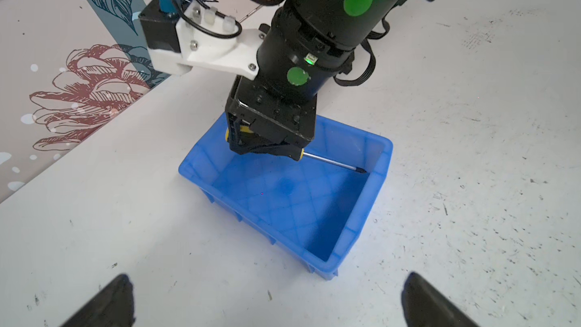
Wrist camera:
Would a move to the left bring the gripper in line with the thin shaft seen at x=319, y=158? True or false?
=> False.
Robot self-check: advance 40 cm in gripper direction; still short of the thin shaft seen at x=319, y=158? True or false?
=> False.
